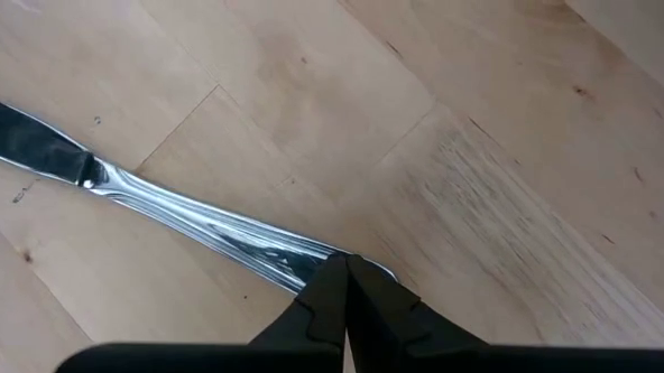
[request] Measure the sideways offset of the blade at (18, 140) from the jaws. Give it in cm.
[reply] 11.0 centimeters to the left
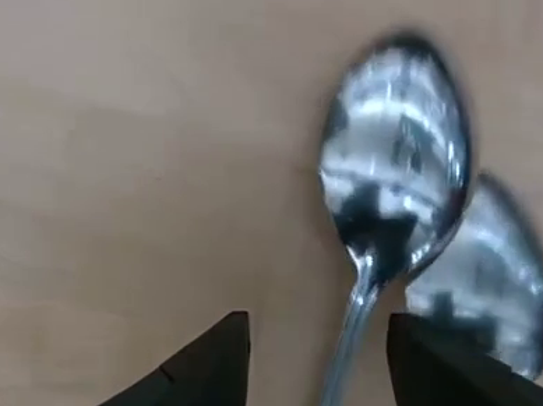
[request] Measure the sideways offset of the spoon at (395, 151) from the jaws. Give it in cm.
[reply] 1.5 centimeters to the right
